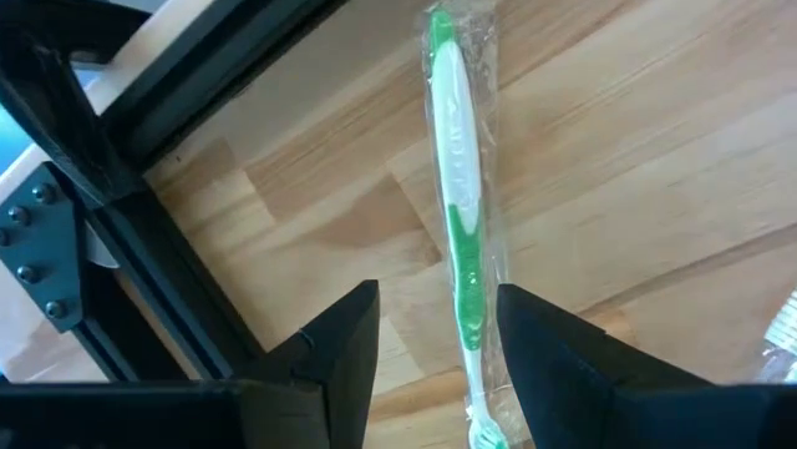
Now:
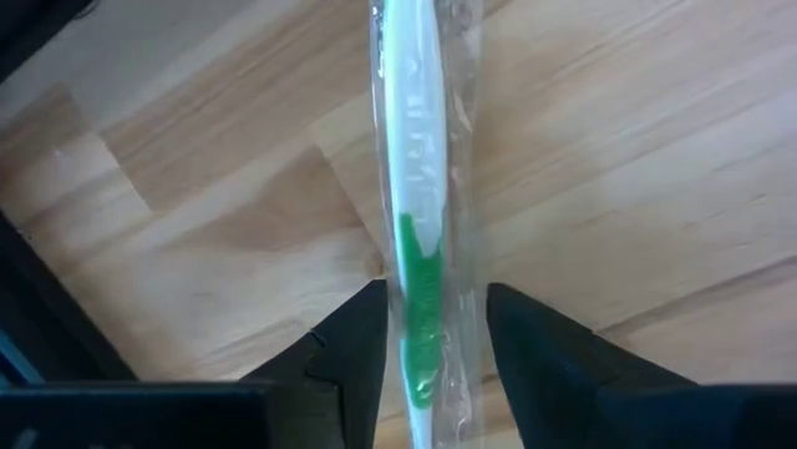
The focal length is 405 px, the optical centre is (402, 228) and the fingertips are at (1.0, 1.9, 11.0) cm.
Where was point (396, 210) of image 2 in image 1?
[446, 202]
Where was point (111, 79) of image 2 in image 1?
[255, 134]
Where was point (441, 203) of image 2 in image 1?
[477, 197]
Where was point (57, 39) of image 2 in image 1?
[221, 111]
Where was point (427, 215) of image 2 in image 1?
[468, 204]
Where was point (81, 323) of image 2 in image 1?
[224, 300]
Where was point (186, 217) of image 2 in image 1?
[299, 224]
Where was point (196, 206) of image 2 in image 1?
[307, 217]
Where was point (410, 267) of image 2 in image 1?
[457, 242]
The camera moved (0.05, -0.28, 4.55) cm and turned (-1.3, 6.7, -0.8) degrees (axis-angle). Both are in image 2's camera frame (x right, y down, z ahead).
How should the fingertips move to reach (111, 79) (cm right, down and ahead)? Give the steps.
Same point in image 1: (255, 134)
Lens distortion: small
Without the rotation = (255, 134) rotated by (1.3, -6.7, 0.8) degrees = (199, 117)
Parallax in x = 199 - 111 = 88 px
Pixels from centre = 199 - 402 = -203 px
Depth = (focal length * move right - pixels from centre * move ahead) / parallax = (405 * 0.05 - (-203) * 4.55) / 88 = (20.25 - (-923.65)) / 88 = 943.9 / 88 = 10.7 cm
Right of the camera = (x - centre x) * depth / focal length = (111 - 402) * 10.7 / 405 = -7.7 cm
Down from the camera = (y - centre y) * depth / focal length = (79 - 228) * 10.7 / 405 = -3.9 cm
Offset = (right, down, depth) - fingertips = (-7.7, -3.9, 10.7) - (1.0, 1.9, 11.0) = (-8.7, -5.8, -0.3) cm
Between the fingers? no
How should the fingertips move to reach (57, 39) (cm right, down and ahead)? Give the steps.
Same point in image 1: (221, 111)
Lens distortion: small
Without the rotation = (221, 111) rotated by (1.3, -6.7, 0.8) degrees = (161, 90)
Parallax in x = 161 - 57 = 104 px
Pixels from centre = 161 - 402 = -241 px
Depth = (focal length * move right - pixels from centre * move ahead) / parallax = (405 * 0.05 - (-241) * 4.55) / 104 = (20.25 - (-1096.55)) / 104 = 1116.8 / 104 = 10.7 cm
Right of the camera = (x - centre x) * depth / focal length = (57 - 402) * 10.7 / 405 = -9.1 cm
Down from the camera = (y - centre y) * depth / focal length = (39 - 228) * 10.7 / 405 = -5.0 cm
Offset = (right, down, depth) - fingertips = (-9.1, -5.0, 10.7) - (1.0, 1.9, 11.0) = (-10.1, -6.9, -0.3) cm
Between the fingers? no
